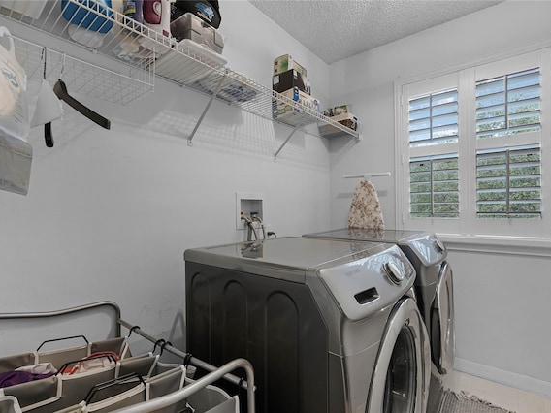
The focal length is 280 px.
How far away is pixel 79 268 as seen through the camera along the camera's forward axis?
1.13 meters

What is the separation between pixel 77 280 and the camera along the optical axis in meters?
1.13

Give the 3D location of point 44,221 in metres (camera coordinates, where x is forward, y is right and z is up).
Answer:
(1.05, -0.83, -0.05)

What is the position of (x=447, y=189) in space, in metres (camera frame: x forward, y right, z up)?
(2.14, 1.33, 0.13)

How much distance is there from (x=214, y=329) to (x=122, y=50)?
1169 millimetres

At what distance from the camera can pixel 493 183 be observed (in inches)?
76.7

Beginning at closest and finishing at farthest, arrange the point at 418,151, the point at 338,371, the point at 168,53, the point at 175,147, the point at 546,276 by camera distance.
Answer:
the point at 338,371 → the point at 168,53 → the point at 175,147 → the point at 546,276 → the point at 418,151

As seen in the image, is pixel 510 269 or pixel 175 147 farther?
pixel 510 269

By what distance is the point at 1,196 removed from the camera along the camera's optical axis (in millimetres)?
977

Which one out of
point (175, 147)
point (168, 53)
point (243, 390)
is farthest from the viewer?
point (175, 147)

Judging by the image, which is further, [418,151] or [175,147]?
[418,151]

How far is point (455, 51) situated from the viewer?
6.94 ft

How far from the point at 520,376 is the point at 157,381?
7.74ft

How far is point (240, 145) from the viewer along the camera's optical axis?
70.8 inches

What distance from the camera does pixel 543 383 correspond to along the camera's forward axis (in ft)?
5.83

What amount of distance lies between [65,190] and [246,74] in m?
1.26

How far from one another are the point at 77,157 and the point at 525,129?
258cm

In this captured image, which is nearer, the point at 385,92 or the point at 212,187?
the point at 212,187

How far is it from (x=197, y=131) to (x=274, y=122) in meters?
0.69

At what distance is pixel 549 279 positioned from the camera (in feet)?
5.79

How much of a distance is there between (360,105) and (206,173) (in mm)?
1691

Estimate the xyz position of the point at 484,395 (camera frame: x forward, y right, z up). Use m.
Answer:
(1.82, 1.39, -1.25)

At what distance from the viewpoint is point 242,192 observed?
179 cm
